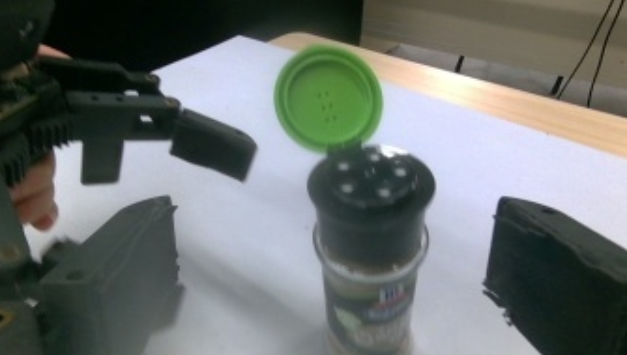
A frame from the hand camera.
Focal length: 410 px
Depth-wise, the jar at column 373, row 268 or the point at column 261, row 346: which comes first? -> Comparing the jar at column 373, row 268 and the point at column 261, row 346, the smaller distance from the camera belongs to the jar at column 373, row 268.
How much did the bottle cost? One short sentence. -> I can't tell its price from the photo.
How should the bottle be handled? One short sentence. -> Grip it gently around the body and keep it upright so nothing spills through the holes.
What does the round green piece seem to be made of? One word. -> Plastic
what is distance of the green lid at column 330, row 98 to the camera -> From the lens, the green lid at column 330, row 98 is about 156 millimetres away.
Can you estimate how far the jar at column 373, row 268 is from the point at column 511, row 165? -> The real-world distance between the point at column 511, row 165 and the jar at column 373, row 268 is approximately 209 millimetres.
